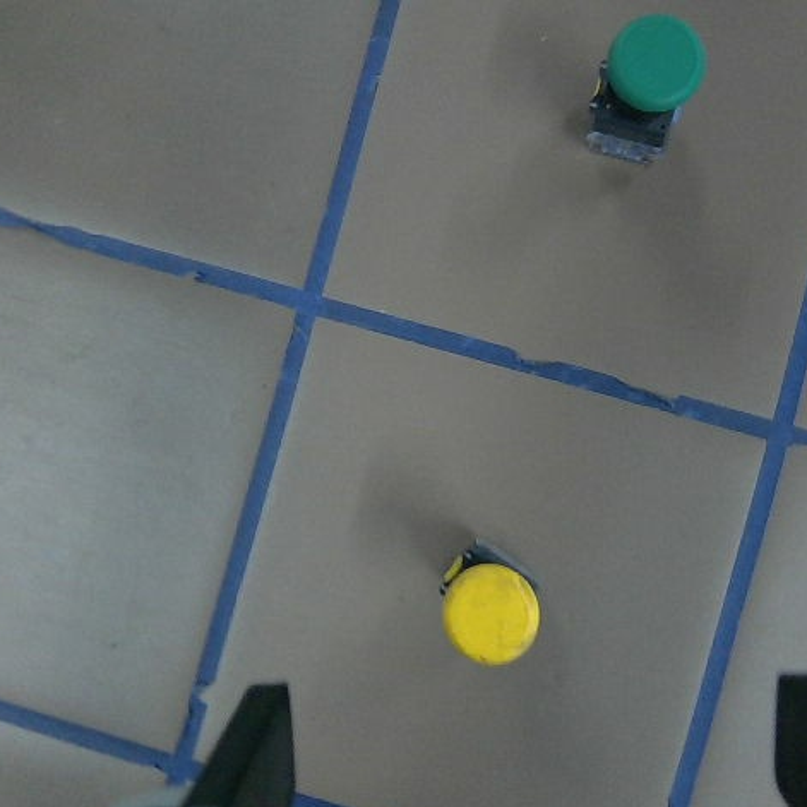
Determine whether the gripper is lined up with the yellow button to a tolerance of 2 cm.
No
